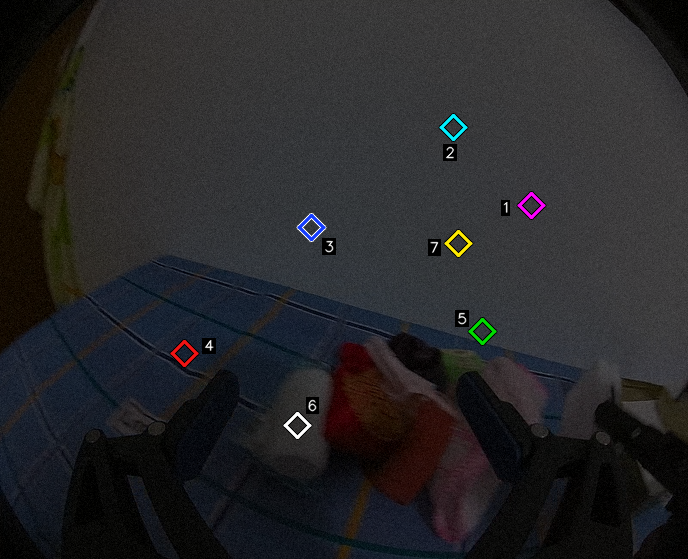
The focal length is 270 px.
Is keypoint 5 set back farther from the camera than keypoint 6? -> Yes
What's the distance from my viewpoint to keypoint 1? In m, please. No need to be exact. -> 0.23 meters
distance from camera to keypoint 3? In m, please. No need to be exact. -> 0.32 meters
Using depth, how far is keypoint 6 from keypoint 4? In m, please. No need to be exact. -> 0.17 meters
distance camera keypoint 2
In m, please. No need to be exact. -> 0.22 meters
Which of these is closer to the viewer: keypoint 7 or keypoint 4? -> Keypoint 4
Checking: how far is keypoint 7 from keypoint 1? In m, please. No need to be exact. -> 0.10 meters
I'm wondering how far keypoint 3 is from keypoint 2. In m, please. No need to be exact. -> 0.21 meters
